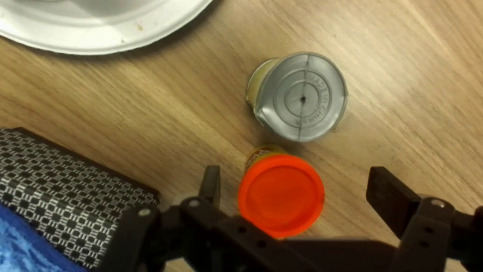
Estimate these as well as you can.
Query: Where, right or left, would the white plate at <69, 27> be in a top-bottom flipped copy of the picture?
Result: left
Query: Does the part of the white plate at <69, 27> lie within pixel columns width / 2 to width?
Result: no
